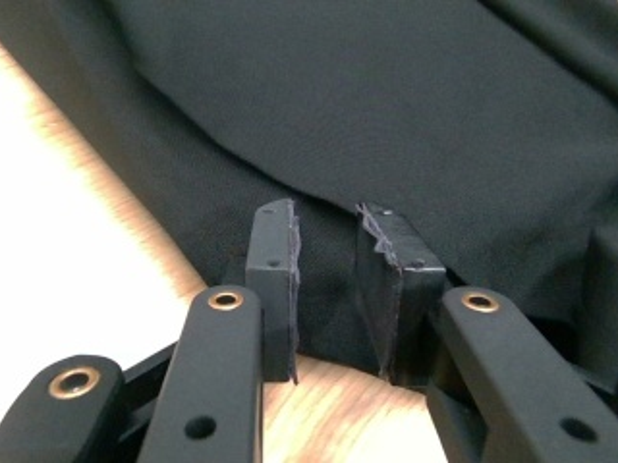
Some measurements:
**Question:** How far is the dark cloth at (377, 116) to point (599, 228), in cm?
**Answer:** ~10.0 centimetres

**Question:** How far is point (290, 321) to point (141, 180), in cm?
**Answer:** ~7.5 centimetres

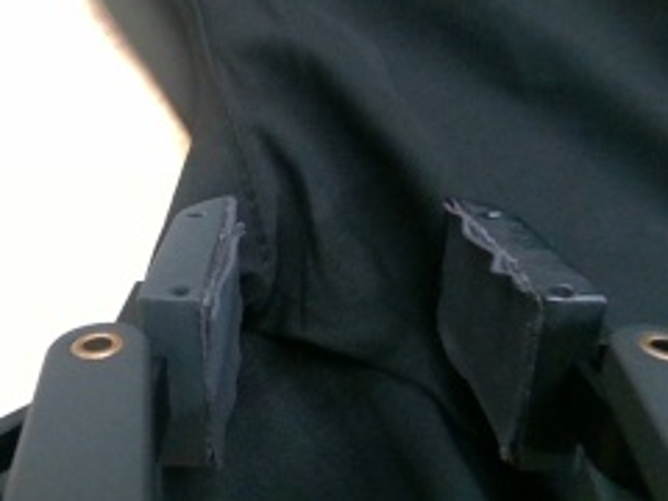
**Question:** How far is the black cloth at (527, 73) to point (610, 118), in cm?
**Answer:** ~2.8 centimetres

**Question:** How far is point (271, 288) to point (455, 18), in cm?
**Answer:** ~10.1 centimetres

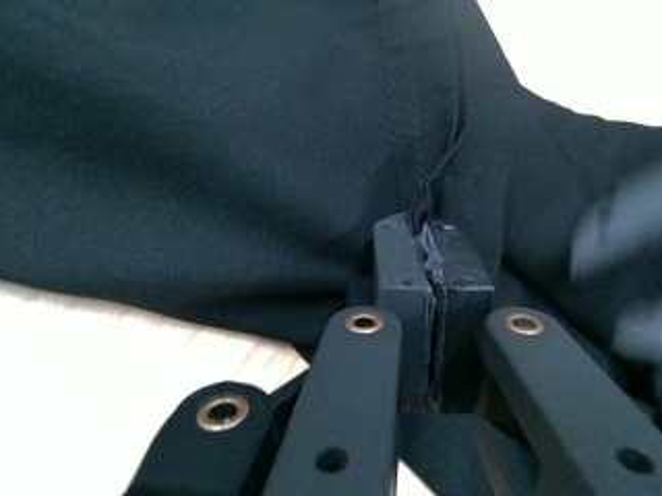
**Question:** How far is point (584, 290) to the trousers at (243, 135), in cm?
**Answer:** ~12.9 centimetres

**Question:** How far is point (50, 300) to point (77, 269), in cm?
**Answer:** ~0.8 centimetres

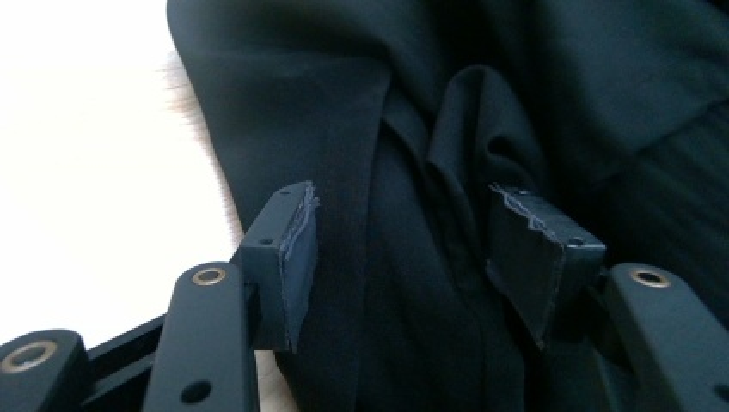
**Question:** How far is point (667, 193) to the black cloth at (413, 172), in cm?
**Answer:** ~6.3 centimetres

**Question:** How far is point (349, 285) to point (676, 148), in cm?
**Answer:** ~8.7 centimetres

